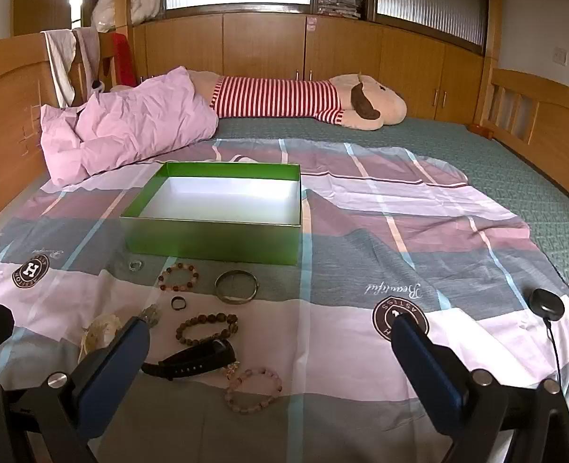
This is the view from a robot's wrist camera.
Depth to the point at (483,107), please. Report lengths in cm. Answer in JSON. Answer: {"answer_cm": 126.9}
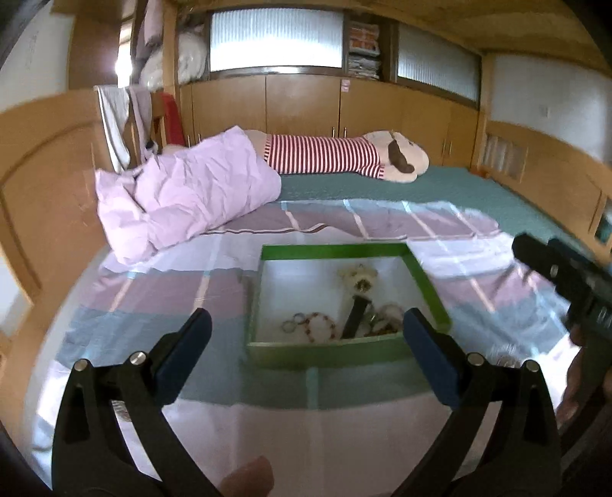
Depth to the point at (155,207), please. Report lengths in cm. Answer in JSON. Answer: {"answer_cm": 51.1}
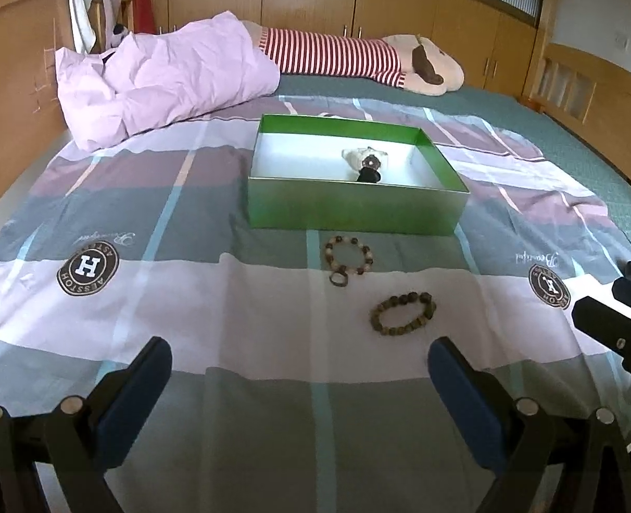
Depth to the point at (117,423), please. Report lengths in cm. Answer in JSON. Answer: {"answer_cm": 6.4}
